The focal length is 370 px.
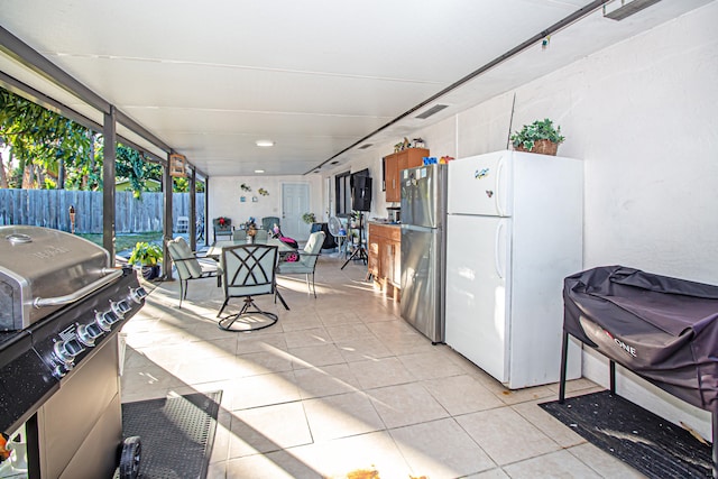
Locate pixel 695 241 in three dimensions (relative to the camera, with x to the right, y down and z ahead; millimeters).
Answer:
(1882, 13, 2096)

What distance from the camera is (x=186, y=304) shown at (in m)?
4.82

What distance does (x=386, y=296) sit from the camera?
5.31 meters

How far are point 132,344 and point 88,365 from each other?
94.3 inches

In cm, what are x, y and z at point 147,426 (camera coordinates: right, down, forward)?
(-125, 111, 221)

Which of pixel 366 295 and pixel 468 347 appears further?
pixel 366 295

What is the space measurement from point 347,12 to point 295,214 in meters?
10.8

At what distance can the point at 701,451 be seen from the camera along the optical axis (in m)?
1.96

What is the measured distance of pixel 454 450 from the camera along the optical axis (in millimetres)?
1998

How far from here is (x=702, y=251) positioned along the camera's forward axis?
2062mm

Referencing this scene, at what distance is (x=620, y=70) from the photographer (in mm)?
2473

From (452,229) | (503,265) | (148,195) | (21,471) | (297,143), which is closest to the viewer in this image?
(21,471)

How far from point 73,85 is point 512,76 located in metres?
3.57

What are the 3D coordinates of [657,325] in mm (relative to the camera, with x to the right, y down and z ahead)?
(1290, 373, 1614)

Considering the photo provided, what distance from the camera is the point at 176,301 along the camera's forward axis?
4961 mm

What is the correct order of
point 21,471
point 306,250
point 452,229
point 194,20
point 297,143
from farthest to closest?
point 297,143
point 306,250
point 452,229
point 194,20
point 21,471

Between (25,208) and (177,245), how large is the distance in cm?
674

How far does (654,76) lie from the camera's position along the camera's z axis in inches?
89.7

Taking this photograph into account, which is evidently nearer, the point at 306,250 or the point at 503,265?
the point at 503,265

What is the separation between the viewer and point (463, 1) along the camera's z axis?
1.94m

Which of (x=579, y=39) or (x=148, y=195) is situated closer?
(x=579, y=39)

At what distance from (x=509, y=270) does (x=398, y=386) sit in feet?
3.71

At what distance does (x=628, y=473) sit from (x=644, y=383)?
0.78m
